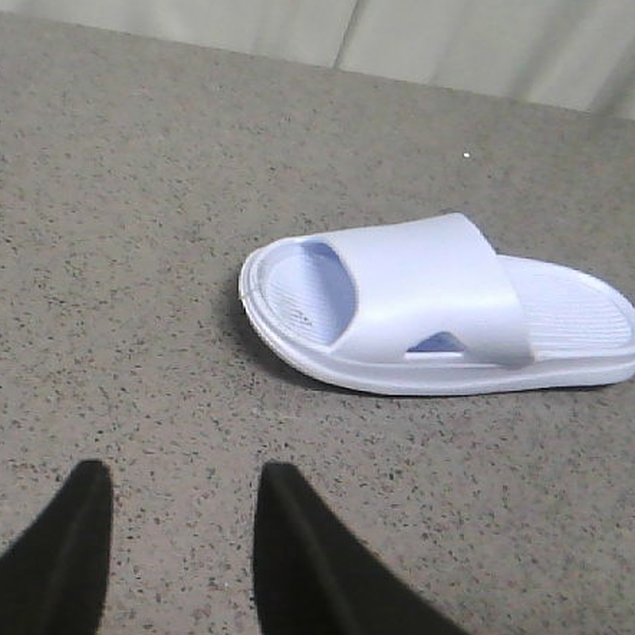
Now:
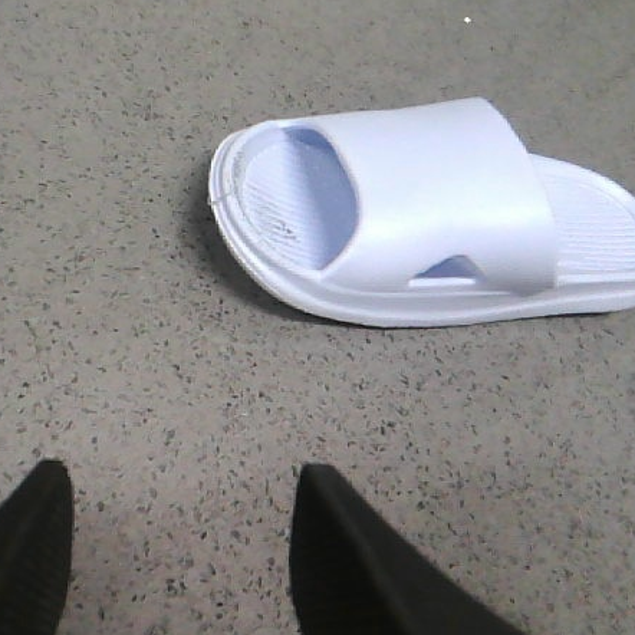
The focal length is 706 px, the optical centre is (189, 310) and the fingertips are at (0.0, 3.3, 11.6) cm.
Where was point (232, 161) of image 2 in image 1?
[257, 267]
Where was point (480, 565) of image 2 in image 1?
[479, 586]
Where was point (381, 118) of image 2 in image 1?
[376, 231]
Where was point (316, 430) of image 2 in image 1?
[333, 473]
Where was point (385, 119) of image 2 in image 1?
[379, 232]
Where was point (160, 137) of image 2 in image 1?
[203, 254]
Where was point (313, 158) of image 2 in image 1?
[326, 265]
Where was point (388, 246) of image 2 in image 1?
[383, 325]
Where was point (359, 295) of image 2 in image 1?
[364, 365]
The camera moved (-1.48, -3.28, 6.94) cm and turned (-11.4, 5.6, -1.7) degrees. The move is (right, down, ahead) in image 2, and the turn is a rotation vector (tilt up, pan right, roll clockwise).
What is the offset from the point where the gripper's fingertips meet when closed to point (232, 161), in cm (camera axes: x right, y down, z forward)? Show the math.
In image 1: (257, 267)
Lens distortion: small
With the camera's turn undone = (257, 267) rotated by (11.4, -5.6, 1.7) degrees = (192, 124)
Parallax in x = 192 - 232 = -40 px
Pixels from centre = 192 - 189 = 3 px
Depth = (focal length · move right - pixels from centre · move ahead) / parallax = (706 · (-1.48) - 3 · 6.94) / (-40) = (-1044.88 - 20.82) / (-40) = -1065.7 / (-40) = 26.6 cm
Right of the camera = (x - centre x) · depth / focal length = (232 - 189) · 26.6 / 706 = 1.6 cm
Down from the camera = (y - centre y) · depth / focal length = (161 - 310) · 26.6 / 706 = -5.6 cm
From the fingertips = (right, down, depth) - fingertips = (1.6, -5.6, 26.6) - (0.0, 3.3, 11.6) = (1.6, -8.9, 15.0) cm
Between the fingers? no
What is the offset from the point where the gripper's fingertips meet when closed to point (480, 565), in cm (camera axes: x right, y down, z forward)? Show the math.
In image 1: (479, 586)
Lens distortion: small
With the camera's turn undone = (479, 586) rotated by (11.4, -5.6, 1.7) degrees = (382, 434)
Parallax in y = 434 - 565 = -131 px
Pixels from centre = 434 - 310 = 124 px
Depth = (focal length · move down - pixels from centre · move ahead) / parallax = (706 · (-3.28) - 124 · 6.94) / (-131) = (-2315.68 - 860.56) / (-131) = -3176.24 / (-131) = 24.2 cm
Right of the camera = (x - centre x) · depth / focal length = (480 - 189) · 24.2 / 706 = 10.0 cm
Down from the camera = (y - centre y) · depth / focal length = (565 - 310) · 24.2 / 706 = 8.7 cm
From the fingertips = (right, down, depth) - fingertips = (10.0, 8.7, 24.2) - (0.0, 3.3, 11.6) = (10.0, 5.4, 12.6) cm
Between the fingers? no
